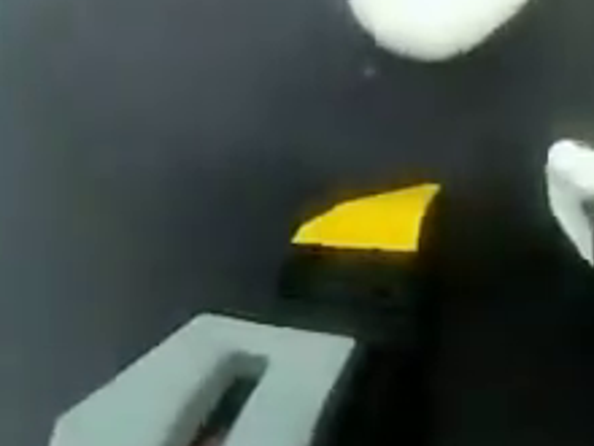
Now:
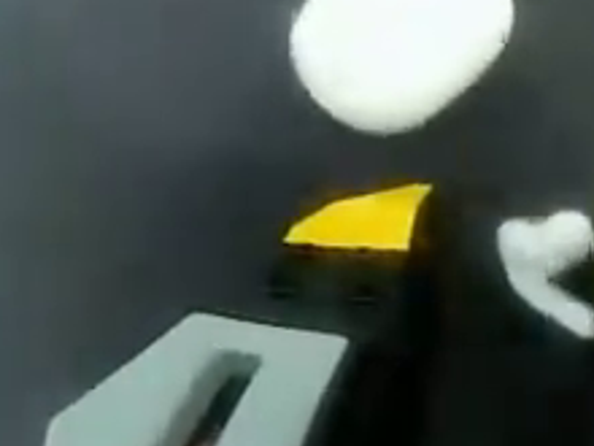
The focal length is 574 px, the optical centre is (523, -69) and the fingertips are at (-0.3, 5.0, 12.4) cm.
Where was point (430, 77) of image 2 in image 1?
[477, 3]
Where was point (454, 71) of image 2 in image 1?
out of view
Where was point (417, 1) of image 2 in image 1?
out of view
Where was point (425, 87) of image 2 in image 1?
[472, 14]
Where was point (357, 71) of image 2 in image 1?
[409, 1]
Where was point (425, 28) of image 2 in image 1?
out of view
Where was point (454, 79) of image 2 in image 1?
[501, 5]
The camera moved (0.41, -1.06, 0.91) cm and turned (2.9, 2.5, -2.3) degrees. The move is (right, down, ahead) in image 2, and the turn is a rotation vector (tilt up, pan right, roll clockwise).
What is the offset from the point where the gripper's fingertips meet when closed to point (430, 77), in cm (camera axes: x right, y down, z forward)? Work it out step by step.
Same point in image 1: (477, 3)
Lens distortion: too large to triangulate
Depth ≈ 13.8 cm
Right of the camera = (x - centre x) × depth / focal length = (430 - 523) × 13.8 / 574 = -2.2 cm
Down from the camera = (y - centre y) × depth / focal length = (77 - (-69)) × 13.8 / 574 = 3.5 cm
Offset = (right, down, depth) - fingertips = (-2.2, 3.5, 13.8) - (-0.3, 5.0, 12.4) = (-1.9, -1.5, 1.4) cm
Between the fingers? maybe
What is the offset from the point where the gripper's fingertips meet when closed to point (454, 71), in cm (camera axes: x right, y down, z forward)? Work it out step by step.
Same point in image 1: out of view, so can't triangulate
Depth ≈ 14.2 cm
Right of the camera = (x - centre x) × depth / focal length = (454 - 523) × 14.2 / 574 = -1.7 cm
Down from the camera = (y - centre y) × depth / focal length = (71 - (-69)) × 14.2 / 574 = 3.5 cm
Offset = (right, down, depth) - fingertips = (-1.7, 3.5, 14.2) - (-0.3, 5.0, 12.4) = (-1.4, -1.5, 1.8) cm
Between the fingers? no
